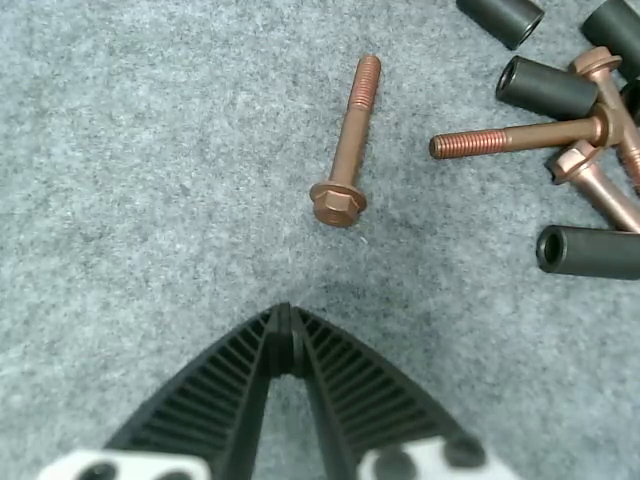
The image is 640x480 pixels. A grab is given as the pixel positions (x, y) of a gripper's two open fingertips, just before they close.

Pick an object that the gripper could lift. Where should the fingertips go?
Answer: [[322, 252], [343, 171]]

